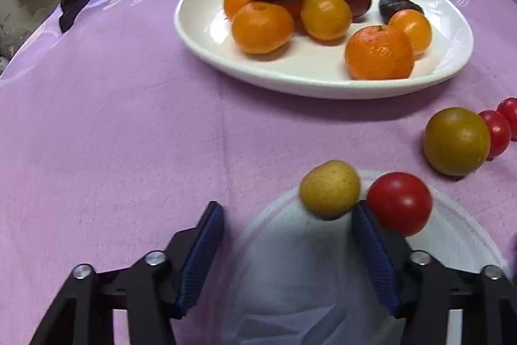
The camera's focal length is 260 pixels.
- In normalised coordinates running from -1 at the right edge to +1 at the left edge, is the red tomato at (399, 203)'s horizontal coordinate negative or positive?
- negative
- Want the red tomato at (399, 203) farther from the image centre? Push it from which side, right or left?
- left
